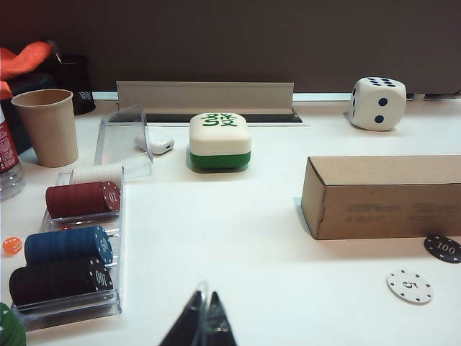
Prompt: aligned with the large white-and-green tile-shaped block within 0.05 meters?
Response: no

